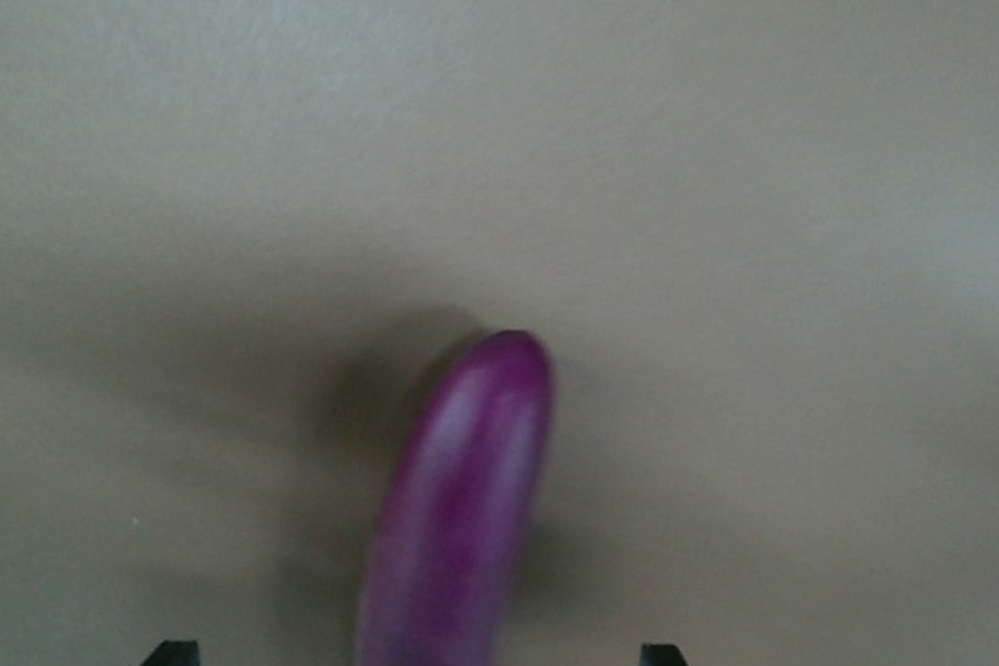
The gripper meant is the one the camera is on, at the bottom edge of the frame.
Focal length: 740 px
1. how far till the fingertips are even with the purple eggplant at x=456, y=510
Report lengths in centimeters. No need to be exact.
2
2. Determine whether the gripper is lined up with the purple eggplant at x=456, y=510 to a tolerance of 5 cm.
yes
